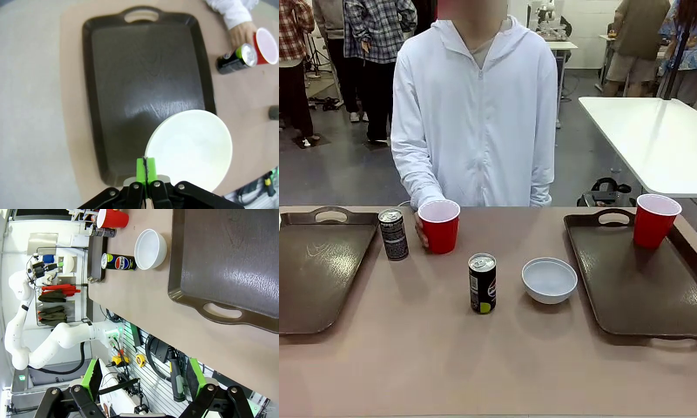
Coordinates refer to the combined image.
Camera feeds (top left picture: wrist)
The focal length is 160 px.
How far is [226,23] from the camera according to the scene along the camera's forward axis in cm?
34.5

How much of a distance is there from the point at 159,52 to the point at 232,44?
0.214m

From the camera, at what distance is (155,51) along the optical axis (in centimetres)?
35.5

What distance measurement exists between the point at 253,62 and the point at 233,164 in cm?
28.6

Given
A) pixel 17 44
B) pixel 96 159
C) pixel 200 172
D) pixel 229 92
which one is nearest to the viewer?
pixel 200 172

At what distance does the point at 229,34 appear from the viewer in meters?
0.385

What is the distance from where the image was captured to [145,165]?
0.393ft

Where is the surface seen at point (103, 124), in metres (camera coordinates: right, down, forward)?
(-0.078, 0.039, 0.337)

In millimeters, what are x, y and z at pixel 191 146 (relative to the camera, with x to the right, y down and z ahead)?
(61, 46, 174)

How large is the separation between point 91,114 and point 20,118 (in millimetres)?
1149

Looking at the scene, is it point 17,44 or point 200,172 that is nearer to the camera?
point 200,172

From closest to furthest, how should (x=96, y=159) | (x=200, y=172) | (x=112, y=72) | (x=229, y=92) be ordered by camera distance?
(x=200, y=172) → (x=96, y=159) → (x=112, y=72) → (x=229, y=92)

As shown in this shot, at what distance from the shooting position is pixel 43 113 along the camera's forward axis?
42.20 inches

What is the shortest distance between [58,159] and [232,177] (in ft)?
3.814

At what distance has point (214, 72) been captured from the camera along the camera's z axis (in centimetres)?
37.4

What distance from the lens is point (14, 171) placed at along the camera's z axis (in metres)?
1.014

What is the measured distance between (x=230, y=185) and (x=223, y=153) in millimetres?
334

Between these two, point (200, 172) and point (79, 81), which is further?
point (79, 81)

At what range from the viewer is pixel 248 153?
38.7 cm

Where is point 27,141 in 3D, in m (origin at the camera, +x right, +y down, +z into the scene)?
(-0.918, 0.282, 1.046)

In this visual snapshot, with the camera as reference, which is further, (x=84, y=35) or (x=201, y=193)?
(x=84, y=35)

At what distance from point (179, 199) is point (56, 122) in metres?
1.197

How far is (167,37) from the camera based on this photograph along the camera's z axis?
359 mm
